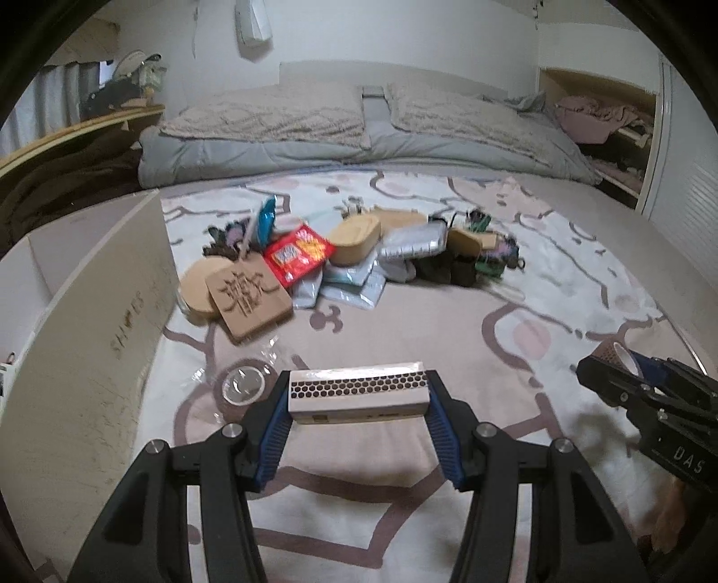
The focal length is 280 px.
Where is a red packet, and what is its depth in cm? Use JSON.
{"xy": [300, 251], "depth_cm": 27.1}
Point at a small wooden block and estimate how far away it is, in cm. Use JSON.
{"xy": [250, 298], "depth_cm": 23.6}
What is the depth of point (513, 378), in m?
0.185
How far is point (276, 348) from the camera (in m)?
0.217
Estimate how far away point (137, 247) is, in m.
0.171
